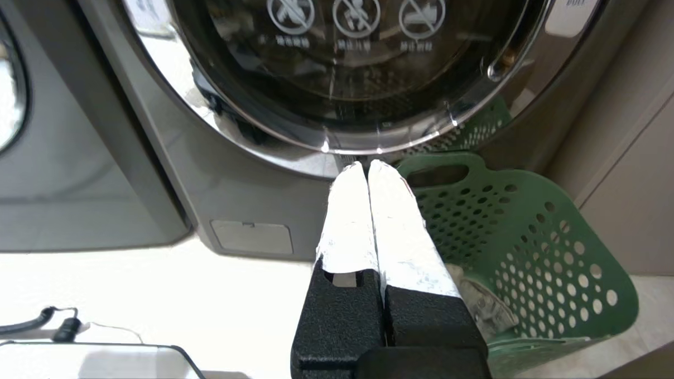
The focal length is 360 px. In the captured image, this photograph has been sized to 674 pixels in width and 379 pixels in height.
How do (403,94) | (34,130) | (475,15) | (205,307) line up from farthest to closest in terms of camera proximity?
(205,307) → (34,130) → (403,94) → (475,15)

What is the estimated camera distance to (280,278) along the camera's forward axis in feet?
2.615

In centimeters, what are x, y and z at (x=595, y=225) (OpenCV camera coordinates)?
(48.4, 6.8, 68.0)

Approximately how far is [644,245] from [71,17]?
105.7 cm

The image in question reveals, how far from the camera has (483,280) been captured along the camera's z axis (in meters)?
0.769

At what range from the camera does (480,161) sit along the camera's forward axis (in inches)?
21.98

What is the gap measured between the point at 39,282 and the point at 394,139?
0.832 m

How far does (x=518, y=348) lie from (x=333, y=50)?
0.416 meters

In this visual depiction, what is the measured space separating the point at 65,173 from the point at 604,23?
0.845m

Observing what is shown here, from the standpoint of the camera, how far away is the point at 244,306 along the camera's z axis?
0.757 m

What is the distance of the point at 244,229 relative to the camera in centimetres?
73.5

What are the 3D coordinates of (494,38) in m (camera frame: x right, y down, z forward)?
(0.189, -0.182, 0.437)

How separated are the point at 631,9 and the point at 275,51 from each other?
0.420 meters

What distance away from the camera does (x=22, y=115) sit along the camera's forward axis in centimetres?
54.4

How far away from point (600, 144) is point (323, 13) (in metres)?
0.470

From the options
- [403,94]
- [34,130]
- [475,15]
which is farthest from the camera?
[34,130]

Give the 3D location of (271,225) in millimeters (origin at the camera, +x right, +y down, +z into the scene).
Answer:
(-131, 69, 715)

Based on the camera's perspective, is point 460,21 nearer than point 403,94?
Yes

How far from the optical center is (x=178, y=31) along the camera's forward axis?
0.422 metres

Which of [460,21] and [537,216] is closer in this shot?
[460,21]

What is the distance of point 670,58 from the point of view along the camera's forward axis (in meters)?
0.450

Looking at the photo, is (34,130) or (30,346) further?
(34,130)

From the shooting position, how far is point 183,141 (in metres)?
0.566
